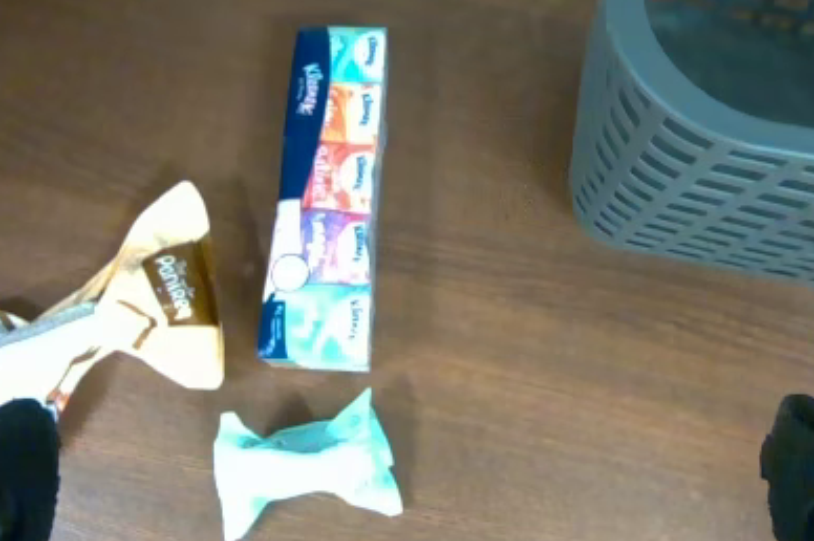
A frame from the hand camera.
Prompt: To line up with the gripper, should the teal packet travel right or left across the picture?
Response: Right

Prompt: In this photo, is the gripper on the left or the right side of the Kleenex tissue multipack?
Response: Right

Prompt: To reach the teal packet, which vertical direction in the picture must the Kleenex tissue multipack travel?
Response: Down

